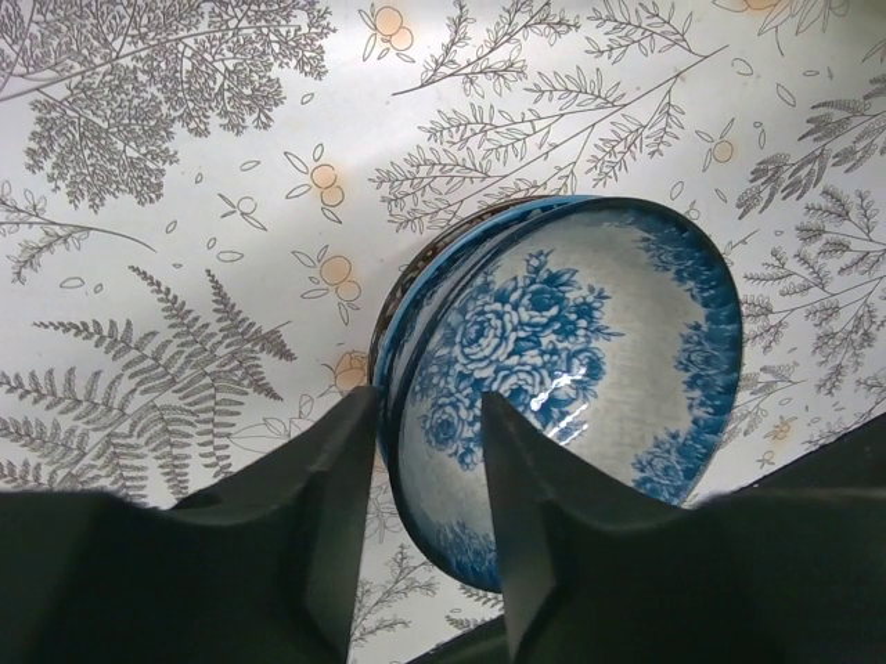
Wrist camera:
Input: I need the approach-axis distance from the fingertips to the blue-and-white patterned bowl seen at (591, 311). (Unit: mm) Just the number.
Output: 47
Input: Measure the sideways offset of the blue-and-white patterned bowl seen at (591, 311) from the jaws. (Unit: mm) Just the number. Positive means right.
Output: 57
